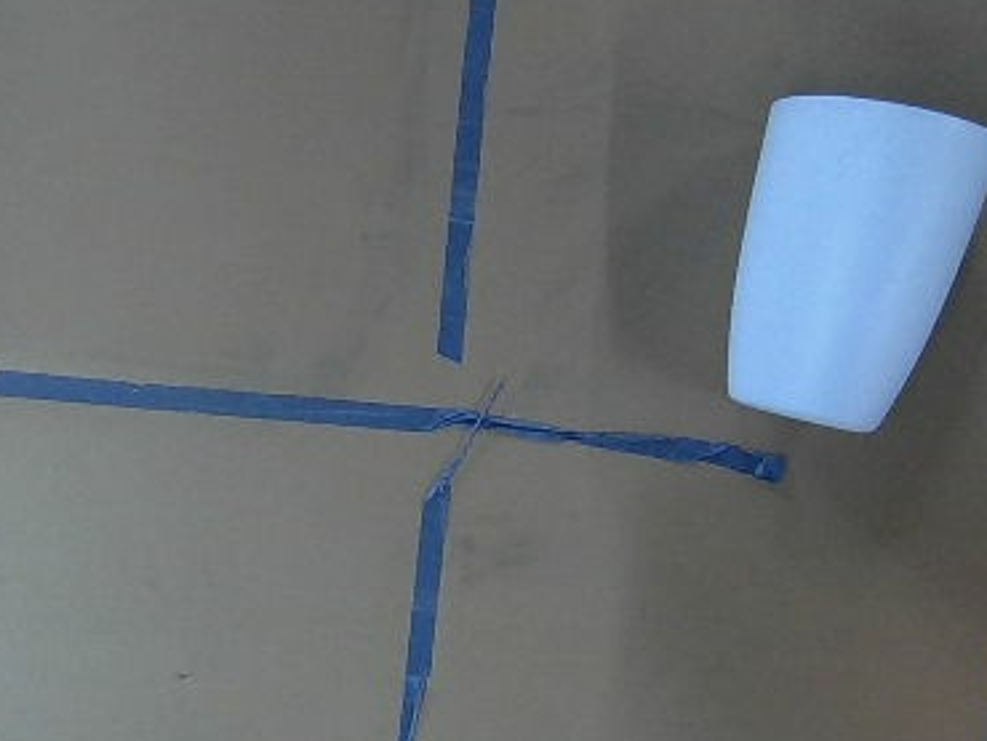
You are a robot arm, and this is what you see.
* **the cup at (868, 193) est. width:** 7.0cm
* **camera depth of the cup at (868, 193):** 40.9cm
